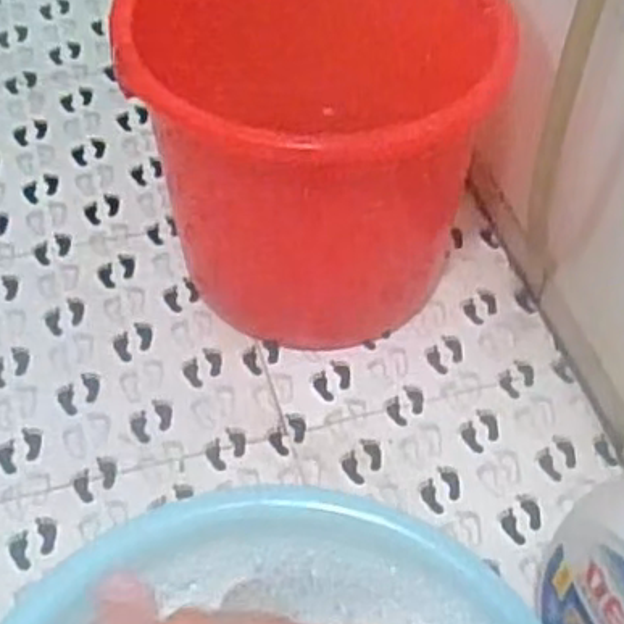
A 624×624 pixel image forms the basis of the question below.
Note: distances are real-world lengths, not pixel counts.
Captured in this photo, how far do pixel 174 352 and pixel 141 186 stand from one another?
0.813 feet

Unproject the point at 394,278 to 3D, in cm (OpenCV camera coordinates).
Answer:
(8.3, -3.4, 98.9)

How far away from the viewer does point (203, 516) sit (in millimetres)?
609

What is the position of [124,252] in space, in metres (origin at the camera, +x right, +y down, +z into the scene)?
(-0.202, -0.064, 1.091)

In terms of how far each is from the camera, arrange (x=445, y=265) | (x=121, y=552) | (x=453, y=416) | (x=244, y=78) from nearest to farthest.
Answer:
(x=121, y=552) → (x=244, y=78) → (x=453, y=416) → (x=445, y=265)

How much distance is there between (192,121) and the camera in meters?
0.844

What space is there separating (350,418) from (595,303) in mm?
261

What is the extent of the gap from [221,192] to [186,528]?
373 mm

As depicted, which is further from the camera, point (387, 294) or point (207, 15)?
point (387, 294)

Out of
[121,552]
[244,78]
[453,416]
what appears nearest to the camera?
[121,552]

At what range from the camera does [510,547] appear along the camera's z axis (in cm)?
86.7

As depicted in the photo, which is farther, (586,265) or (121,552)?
(586,265)

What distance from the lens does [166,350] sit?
1008mm

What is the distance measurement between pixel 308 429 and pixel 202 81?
0.336 m

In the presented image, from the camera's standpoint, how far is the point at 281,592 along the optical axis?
60.4cm

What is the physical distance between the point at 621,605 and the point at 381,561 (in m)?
0.178

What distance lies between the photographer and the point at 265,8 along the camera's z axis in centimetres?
87.6

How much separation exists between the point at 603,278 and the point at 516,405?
6.29 inches

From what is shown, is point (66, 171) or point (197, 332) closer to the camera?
point (197, 332)

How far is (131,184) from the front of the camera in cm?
116.2

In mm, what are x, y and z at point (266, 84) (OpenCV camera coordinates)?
(-37, -193, 855)

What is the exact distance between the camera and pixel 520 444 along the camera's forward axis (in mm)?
942

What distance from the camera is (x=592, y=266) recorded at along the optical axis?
0.911 m
